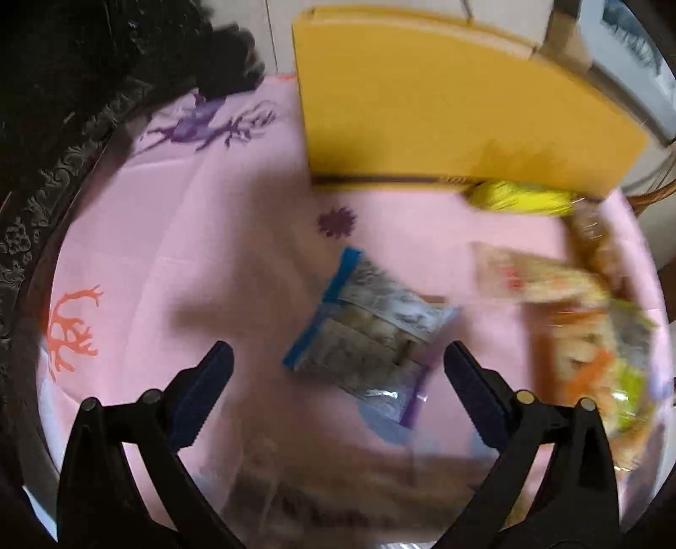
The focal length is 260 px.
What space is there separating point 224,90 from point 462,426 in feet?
1.493

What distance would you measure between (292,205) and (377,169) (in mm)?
63

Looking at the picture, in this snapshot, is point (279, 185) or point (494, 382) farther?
point (279, 185)

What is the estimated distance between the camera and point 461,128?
0.412 feet

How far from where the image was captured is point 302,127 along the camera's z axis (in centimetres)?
22.8

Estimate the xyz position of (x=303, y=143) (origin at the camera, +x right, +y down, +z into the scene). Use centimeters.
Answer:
(-3.2, -11.3, 21.3)

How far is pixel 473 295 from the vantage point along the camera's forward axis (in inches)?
5.48

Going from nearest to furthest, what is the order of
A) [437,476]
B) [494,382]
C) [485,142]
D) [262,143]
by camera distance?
1. [494,382]
2. [437,476]
3. [485,142]
4. [262,143]

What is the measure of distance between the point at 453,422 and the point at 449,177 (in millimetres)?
156

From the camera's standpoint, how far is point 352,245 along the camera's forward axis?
15.8 cm

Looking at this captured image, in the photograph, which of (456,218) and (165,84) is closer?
(456,218)

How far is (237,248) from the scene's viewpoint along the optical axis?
6.32 inches

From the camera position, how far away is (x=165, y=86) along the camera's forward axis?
0.257 metres

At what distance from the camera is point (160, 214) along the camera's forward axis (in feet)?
0.595

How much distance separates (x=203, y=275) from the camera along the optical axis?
0.499 feet

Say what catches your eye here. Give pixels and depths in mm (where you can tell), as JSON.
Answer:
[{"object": "yellow box", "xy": [444, 105], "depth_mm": 114}, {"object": "yellow packet", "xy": [519, 200], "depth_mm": 149}, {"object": "blue-edged clear packet", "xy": [367, 333]}]

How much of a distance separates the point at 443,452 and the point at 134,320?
20.7 centimetres

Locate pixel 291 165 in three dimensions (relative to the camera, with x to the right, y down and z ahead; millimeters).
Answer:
(-39, -85, 198)
